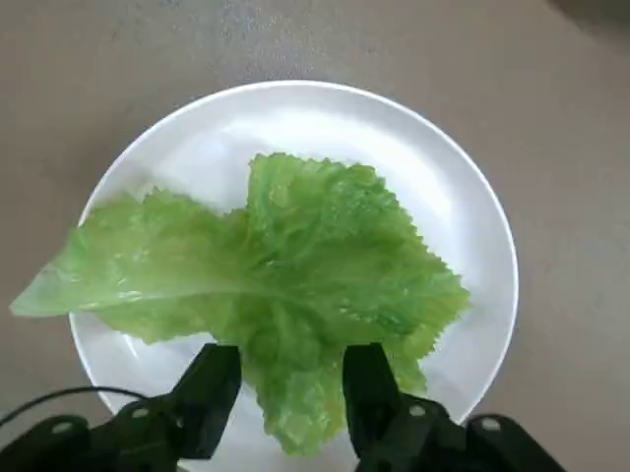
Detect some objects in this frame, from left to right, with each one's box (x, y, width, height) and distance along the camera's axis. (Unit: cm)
- green lettuce leaf: [12, 154, 456, 300], 15.6 cm
- white plate: [71, 82, 447, 390], 15.0 cm

